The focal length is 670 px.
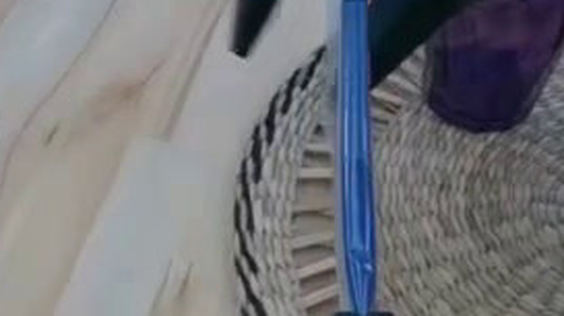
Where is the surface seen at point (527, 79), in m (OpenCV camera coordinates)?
(0.124, -0.039, 0.337)

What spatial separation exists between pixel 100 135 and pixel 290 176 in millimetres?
113

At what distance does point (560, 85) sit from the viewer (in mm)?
388

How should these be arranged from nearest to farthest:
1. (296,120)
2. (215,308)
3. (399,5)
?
(399,5) → (215,308) → (296,120)

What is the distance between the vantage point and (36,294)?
12.60 inches

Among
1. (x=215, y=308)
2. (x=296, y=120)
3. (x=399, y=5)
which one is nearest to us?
(x=399, y=5)

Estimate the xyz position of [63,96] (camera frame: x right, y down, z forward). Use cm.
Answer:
(-12.8, -3.5, 40.2)

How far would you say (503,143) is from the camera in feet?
1.193

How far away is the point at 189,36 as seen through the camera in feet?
1.422

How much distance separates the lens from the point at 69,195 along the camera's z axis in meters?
0.357

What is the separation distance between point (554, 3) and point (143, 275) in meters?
0.226

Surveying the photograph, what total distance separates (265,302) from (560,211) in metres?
0.157

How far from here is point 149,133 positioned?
383 mm

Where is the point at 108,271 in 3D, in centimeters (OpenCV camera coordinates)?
(-8.5, 5.6, 32.7)

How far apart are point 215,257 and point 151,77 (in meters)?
0.133

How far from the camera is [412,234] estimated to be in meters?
0.328

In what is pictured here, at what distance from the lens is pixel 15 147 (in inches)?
14.89

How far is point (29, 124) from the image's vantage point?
15.29 inches

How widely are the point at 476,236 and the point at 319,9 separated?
0.640ft

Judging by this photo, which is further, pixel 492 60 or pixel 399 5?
pixel 492 60

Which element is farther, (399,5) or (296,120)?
(296,120)

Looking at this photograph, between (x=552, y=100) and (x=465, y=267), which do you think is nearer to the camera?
(x=465, y=267)

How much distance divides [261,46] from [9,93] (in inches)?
6.00
